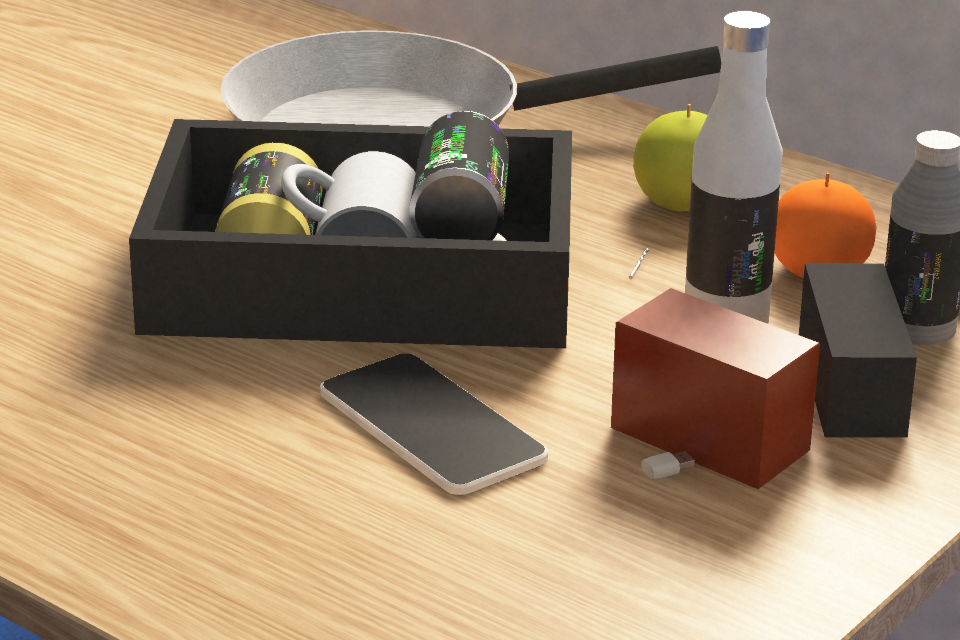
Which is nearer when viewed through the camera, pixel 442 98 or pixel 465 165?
pixel 465 165

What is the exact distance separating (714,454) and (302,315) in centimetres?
31.7

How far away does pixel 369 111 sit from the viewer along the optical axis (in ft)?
6.555

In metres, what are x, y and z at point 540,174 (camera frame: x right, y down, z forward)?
(0.045, -0.109, 1.800)

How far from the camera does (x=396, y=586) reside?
140.7cm

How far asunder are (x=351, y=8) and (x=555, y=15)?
27.0 centimetres

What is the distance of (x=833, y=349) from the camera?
153.9 cm

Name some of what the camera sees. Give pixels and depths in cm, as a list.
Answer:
- bottle [736,180]: 160.0 cm
- USB stick [666,464]: 151.0 cm

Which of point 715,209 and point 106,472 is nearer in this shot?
point 106,472

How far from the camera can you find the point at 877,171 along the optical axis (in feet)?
7.128

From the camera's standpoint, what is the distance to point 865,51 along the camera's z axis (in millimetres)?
2132

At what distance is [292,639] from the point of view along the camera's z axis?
4.461 feet

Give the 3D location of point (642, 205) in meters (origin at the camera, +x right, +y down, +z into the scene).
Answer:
(0.126, -0.089, 1.857)

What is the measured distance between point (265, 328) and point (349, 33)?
45.7 cm

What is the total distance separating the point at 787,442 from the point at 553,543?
174mm

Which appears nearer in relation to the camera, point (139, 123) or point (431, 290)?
point (431, 290)

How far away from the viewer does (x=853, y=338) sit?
1552 millimetres

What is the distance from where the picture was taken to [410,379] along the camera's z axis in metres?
1.602
